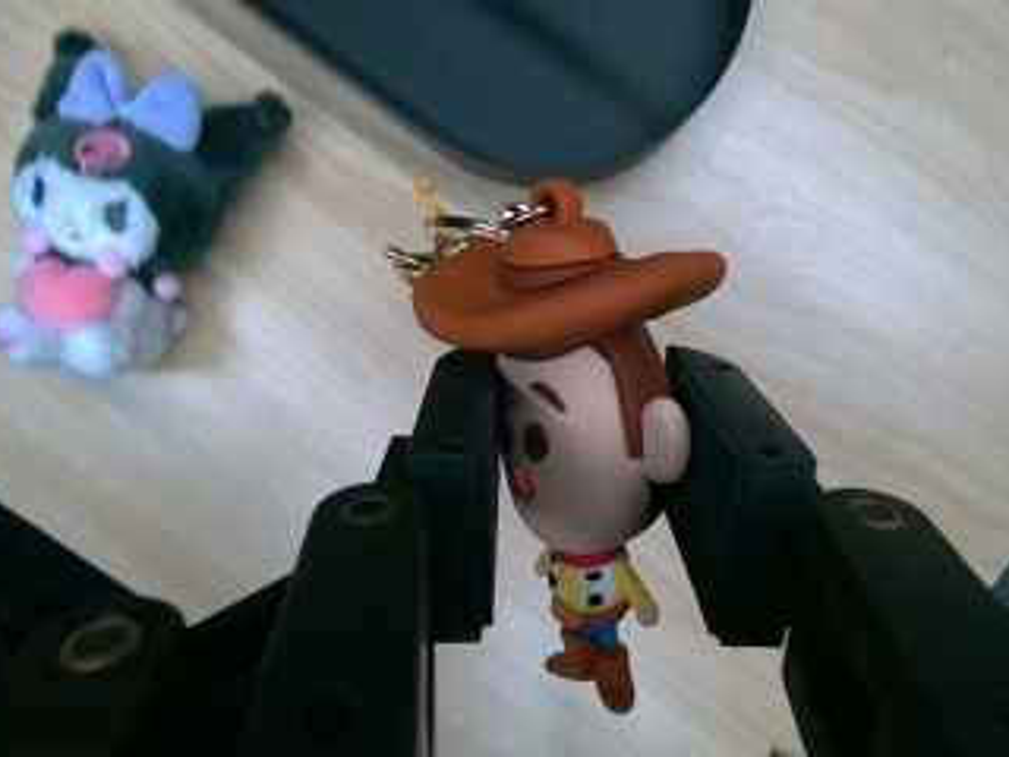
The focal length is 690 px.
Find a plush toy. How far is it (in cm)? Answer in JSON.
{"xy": [134, 162], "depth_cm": 23.8}
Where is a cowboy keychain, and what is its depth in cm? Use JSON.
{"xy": [534, 294], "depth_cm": 9.0}
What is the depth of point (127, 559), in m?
0.294
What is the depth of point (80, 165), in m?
0.237
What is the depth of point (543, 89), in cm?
28.2
